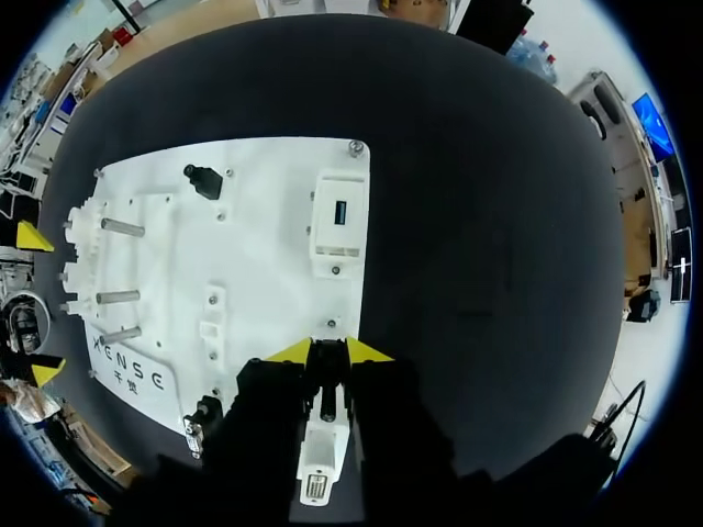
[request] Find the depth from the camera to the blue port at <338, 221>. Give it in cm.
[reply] about 11.5cm
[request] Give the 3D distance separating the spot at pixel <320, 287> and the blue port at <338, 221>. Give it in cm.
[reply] about 4.1cm
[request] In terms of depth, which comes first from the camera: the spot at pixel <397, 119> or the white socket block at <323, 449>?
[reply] the white socket block at <323, 449>
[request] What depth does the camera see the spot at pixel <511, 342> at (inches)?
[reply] about 5.3in
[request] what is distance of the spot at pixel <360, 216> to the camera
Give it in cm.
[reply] about 11.5cm
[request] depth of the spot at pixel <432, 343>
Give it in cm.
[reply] about 13.5cm
